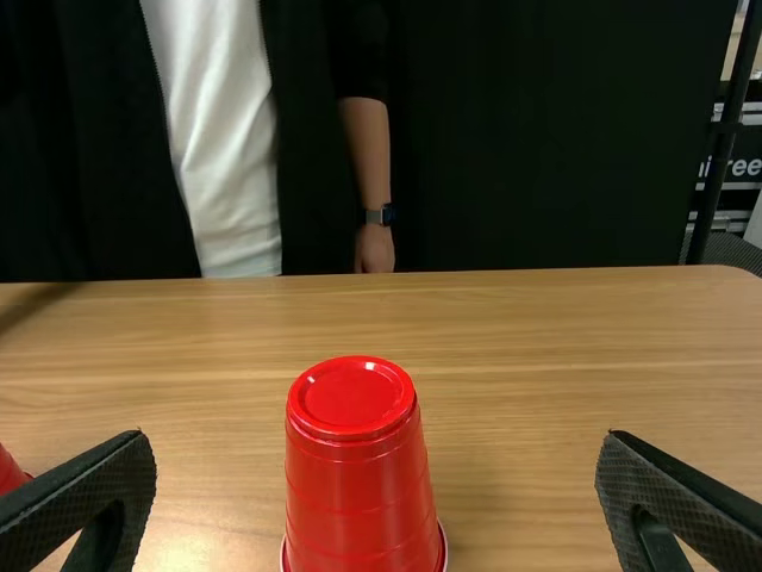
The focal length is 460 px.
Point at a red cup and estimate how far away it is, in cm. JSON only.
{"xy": [361, 513], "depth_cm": 21.3}
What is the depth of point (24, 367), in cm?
46.4
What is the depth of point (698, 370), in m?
0.412
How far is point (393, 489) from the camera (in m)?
0.216
